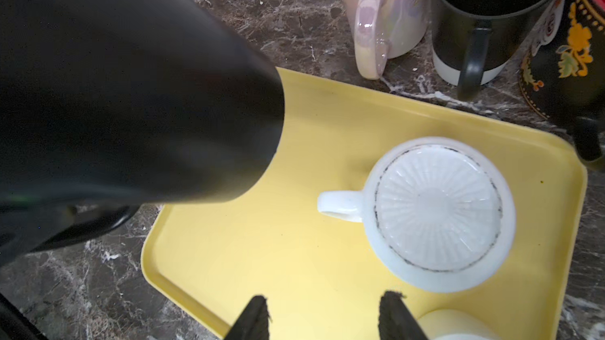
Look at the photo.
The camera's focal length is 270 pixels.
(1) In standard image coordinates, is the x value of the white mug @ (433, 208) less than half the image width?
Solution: no
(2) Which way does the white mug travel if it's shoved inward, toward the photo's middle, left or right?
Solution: left
